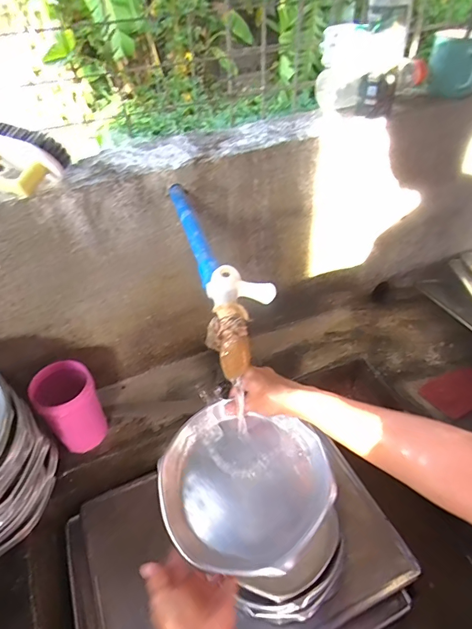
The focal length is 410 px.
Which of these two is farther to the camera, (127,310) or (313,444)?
(127,310)

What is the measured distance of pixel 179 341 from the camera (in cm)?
76.3

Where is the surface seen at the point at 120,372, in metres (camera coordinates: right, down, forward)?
(-0.210, 0.105, 0.740)

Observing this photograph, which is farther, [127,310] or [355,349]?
[355,349]

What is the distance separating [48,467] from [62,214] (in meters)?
0.379

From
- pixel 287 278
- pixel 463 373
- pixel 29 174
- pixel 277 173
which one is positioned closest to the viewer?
pixel 29 174

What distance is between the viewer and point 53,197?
19.94 inches

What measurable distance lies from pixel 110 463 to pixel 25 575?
179 mm

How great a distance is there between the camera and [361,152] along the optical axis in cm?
69.6

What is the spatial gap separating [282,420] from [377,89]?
1.576 ft

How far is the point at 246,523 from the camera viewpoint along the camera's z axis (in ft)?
1.561

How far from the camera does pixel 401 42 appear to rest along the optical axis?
0.560 m

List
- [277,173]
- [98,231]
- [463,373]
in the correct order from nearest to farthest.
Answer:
[98,231]
[277,173]
[463,373]

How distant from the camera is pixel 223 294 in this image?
406 millimetres

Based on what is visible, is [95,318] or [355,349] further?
[355,349]

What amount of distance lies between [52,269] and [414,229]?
67.2cm

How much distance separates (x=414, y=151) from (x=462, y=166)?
11.5cm

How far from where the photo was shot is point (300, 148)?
23.61 inches

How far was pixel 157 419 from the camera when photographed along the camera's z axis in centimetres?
71.0

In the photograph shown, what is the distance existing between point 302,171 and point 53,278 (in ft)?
1.326

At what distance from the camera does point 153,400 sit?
73.4 cm

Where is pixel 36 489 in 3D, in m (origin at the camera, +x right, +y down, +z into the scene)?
(-0.288, 0.252, 0.588)

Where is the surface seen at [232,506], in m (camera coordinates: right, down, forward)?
(-0.005, 0.230, 0.487)
